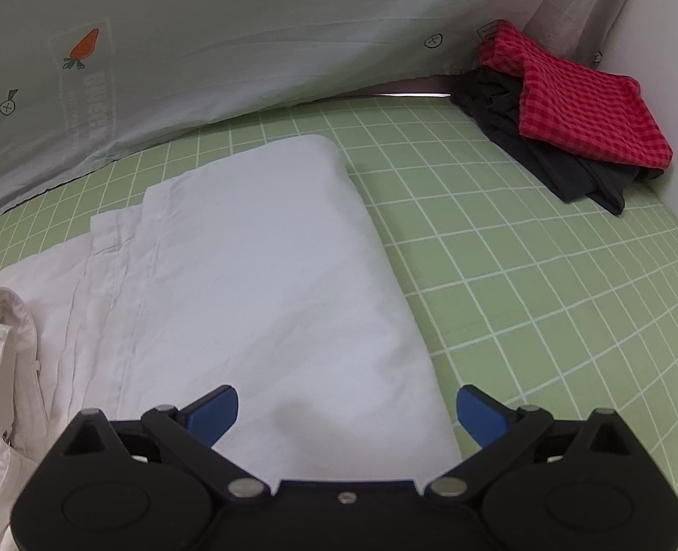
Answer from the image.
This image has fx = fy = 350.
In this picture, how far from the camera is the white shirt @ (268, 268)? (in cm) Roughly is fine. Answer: 21
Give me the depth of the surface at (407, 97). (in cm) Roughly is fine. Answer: 43
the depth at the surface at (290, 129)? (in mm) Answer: 369
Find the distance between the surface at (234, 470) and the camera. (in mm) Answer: 58
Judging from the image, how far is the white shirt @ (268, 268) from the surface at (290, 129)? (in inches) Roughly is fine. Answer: 9
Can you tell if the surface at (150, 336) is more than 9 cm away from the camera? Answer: yes
